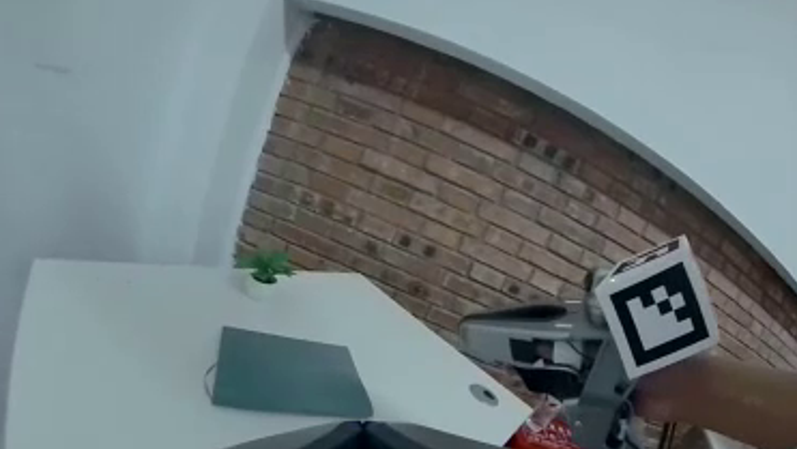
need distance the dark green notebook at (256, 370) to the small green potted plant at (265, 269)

22.5 cm

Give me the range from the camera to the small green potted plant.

59.7 cm

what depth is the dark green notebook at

42.2 cm

